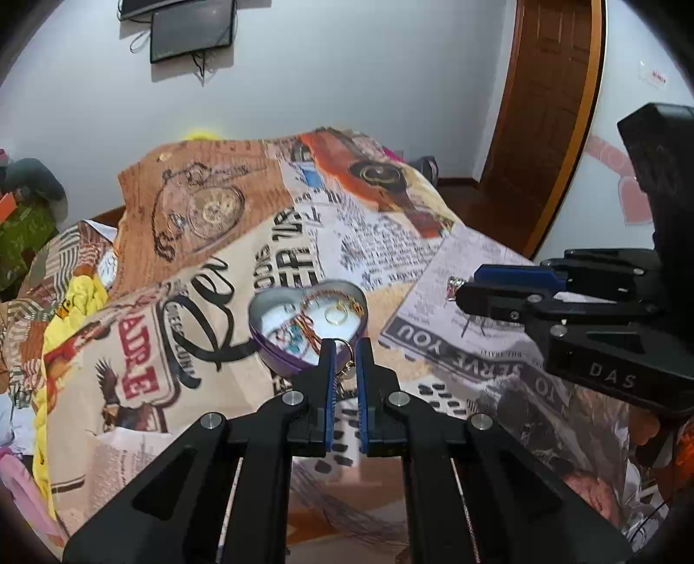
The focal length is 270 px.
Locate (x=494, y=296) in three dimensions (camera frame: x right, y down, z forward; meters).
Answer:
(0.076, 0.009, 0.122)

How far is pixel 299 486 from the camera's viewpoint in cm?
12.2

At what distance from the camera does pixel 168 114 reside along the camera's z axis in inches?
34.91

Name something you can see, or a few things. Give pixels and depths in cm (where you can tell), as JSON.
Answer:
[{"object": "gold ring", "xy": [347, 369]}, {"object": "wooden door", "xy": [541, 108], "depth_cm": 117.3}, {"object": "purple heart-shaped tin", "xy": [277, 355], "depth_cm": 18.1}]

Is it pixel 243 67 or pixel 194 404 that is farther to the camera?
pixel 243 67

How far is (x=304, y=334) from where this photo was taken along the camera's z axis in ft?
0.660

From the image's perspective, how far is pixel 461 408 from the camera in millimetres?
168

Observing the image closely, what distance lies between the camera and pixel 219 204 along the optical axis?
1.619ft

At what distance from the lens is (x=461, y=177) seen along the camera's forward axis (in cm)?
200.5

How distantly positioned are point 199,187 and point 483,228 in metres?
1.697

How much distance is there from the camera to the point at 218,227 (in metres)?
0.470

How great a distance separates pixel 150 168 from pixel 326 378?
624 millimetres

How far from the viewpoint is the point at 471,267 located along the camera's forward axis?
312mm

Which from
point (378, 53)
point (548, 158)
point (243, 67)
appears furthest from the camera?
point (548, 158)

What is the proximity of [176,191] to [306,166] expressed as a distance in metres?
0.344

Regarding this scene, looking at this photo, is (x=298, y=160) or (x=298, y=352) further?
(x=298, y=160)

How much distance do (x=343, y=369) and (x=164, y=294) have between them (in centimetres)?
30.4

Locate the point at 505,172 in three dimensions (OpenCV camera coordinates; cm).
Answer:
(123.7, -83.6, 169.4)
